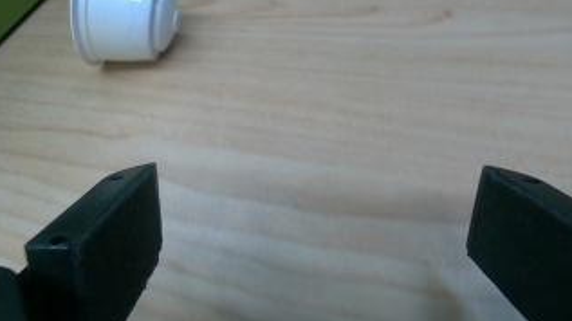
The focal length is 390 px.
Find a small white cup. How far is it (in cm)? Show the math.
Position in the image: (123, 2)
Opposite edges: (71, 9), (177, 9)
Apparent span = 177 - 71 = 106 px
True span ~ 4.1 cm
Distance from the camera = focal length * true span / apparent span = 390 * 4.1 / 106 = 15.1 cm
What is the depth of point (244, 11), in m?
0.197
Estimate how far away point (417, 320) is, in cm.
10.5
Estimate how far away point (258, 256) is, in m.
0.120
